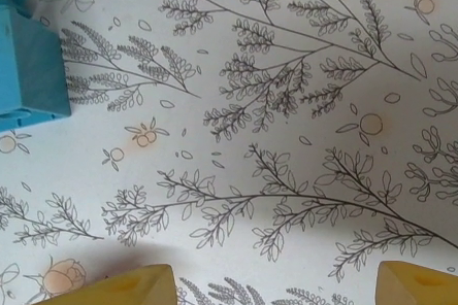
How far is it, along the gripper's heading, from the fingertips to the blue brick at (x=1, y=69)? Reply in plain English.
Looking down the gripper's axis, the fingertips are behind the blue brick at (x=1, y=69) by 7.4 centimeters.
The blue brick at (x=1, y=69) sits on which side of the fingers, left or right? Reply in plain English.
In this image, the blue brick at (x=1, y=69) sits on the gripper's left.
